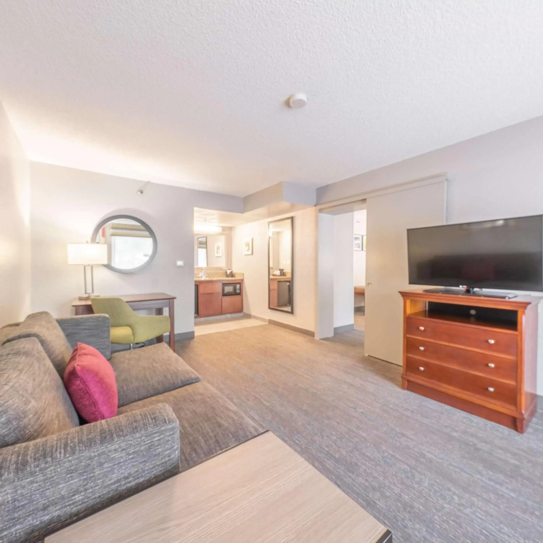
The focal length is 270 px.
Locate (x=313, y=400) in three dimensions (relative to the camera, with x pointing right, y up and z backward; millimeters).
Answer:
(372, -1145, -2369)

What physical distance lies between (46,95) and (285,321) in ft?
13.6

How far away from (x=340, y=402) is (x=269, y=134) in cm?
250

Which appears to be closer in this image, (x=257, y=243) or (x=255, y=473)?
(x=255, y=473)

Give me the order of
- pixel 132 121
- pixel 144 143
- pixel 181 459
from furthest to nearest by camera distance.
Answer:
pixel 144 143, pixel 132 121, pixel 181 459

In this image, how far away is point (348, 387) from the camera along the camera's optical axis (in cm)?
261

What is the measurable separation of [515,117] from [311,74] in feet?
6.08

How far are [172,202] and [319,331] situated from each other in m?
3.04

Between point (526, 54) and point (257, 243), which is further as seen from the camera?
point (257, 243)

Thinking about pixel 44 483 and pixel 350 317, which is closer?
pixel 44 483

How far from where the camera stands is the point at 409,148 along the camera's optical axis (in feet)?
9.18

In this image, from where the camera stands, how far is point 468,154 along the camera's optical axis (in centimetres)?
260

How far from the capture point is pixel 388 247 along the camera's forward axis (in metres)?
3.22

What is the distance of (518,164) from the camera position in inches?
91.2

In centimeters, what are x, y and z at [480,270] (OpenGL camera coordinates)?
(178, 1, -227)

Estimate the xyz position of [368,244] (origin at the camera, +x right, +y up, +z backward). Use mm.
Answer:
(1242, 352, -3430)

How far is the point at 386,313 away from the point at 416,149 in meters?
1.85

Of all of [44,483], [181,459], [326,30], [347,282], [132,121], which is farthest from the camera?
[347,282]

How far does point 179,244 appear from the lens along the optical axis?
13.8 feet

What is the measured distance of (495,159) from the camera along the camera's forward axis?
244 centimetres

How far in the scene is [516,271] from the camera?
6.89ft

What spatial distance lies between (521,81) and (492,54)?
45 cm

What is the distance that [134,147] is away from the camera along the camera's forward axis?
2.80 m
